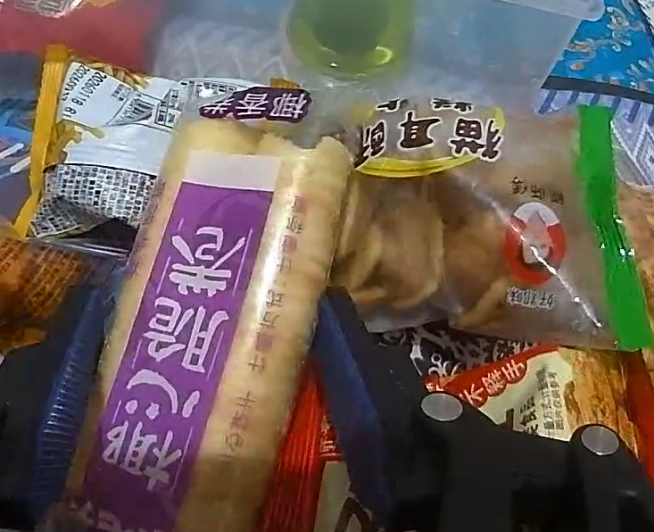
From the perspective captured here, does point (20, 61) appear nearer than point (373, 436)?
No

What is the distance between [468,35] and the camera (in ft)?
0.466

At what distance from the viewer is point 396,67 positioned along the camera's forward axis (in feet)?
0.514

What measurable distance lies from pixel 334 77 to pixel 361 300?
0.072 meters

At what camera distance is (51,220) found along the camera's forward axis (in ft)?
0.469

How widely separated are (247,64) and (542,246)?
0.102 metres

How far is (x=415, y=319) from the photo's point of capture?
0.129 m

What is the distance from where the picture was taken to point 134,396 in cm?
10.2

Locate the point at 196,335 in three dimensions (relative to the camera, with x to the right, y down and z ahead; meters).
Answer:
(-0.025, 0.014, 0.105)

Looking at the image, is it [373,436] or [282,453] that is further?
[282,453]

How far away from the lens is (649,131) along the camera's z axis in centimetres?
19.9

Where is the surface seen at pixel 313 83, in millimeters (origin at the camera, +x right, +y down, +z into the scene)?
(-3, -56, 164)

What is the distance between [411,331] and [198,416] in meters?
0.053

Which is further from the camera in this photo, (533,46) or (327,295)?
(533,46)

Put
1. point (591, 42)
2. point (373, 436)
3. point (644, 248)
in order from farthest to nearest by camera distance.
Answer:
point (591, 42)
point (644, 248)
point (373, 436)

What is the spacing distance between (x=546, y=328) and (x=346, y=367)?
0.045 meters

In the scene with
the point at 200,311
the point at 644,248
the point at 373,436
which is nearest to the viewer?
the point at 373,436

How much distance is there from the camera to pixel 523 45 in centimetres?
14.5

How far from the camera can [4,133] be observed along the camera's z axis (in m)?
0.167

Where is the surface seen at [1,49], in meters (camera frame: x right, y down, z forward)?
(-0.107, -0.070, 0.149)

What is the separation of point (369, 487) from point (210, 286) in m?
0.051

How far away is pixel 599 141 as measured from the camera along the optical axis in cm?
14.1

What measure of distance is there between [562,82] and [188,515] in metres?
0.209
